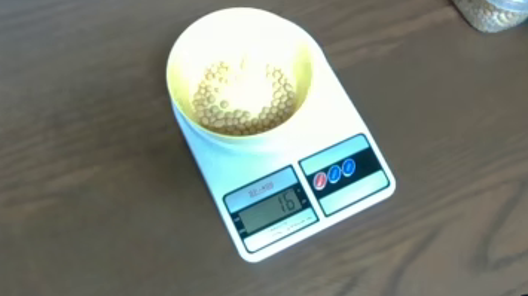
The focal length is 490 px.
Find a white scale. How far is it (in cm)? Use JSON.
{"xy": [295, 177], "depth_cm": 42.4}
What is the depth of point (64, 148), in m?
0.444
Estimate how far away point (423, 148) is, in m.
0.463
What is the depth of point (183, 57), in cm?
40.5
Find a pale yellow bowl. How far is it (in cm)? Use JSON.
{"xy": [240, 34], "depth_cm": 42.3}
